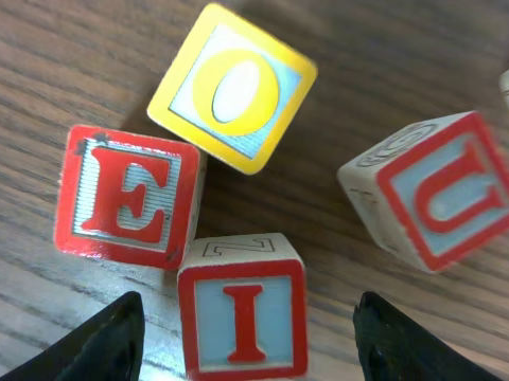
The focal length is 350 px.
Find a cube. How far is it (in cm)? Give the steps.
Location: (242, 270)
Endpoints: (180, 311), (304, 303)
Size in pixels = sqrt((304 - 180)^2 + (311 - 303)^2) = 124 px
Actual size: about 3.0 cm
Distance = focal length * actual size / size in pixels = 350 * 3.0 / 124 = 8.5 cm
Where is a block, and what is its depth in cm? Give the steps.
Location: (238, 80)
Endpoints: (176, 56), (288, 123)
Size in pixels = sqrt((288 - 176)^2 + (123 - 56)^2) = 131 px
Actual size: about 2.9 cm
Distance = focal length * actual size / size in pixels = 350 * 2.9 / 131 = 7.7 cm
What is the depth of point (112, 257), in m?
0.079
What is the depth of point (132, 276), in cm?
11.1
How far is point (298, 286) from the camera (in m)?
0.082
